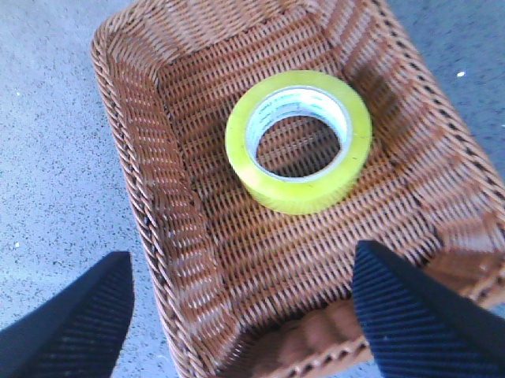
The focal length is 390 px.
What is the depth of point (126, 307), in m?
0.11
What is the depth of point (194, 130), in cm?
37.0
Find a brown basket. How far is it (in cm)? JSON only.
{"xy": [251, 279], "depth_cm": 31.8}
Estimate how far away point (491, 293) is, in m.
0.24
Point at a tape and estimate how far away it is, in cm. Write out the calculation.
Pixel: (289, 94)
Edges: (264, 205), (329, 75)
Size in the image = √((329 − 264)² + (205 − 75)²) = 145 px
Actual size ≈ 11.6 cm
Distance = focal length × actual size / size in the image = 390 × 11.6 / 145 = 31.2 cm
